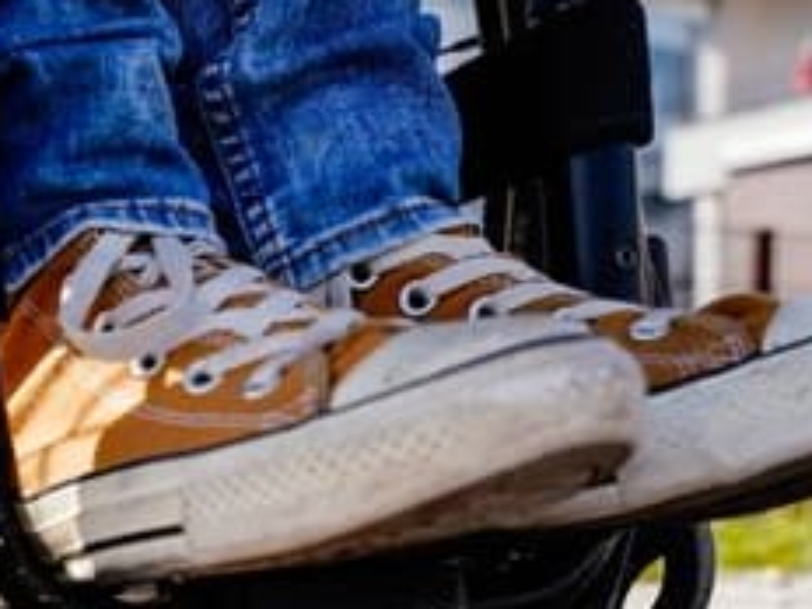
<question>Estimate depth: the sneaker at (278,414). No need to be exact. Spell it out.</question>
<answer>one hundred six centimetres</answer>
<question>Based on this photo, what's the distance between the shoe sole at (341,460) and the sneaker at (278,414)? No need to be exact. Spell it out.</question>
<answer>four centimetres</answer>
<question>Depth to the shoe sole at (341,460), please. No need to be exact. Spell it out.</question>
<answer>one hundred four centimetres</answer>
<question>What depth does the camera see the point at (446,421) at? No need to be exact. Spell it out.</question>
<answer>one hundred one centimetres</answer>
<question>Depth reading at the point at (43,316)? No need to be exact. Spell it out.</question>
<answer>one hundred sixteen centimetres</answer>
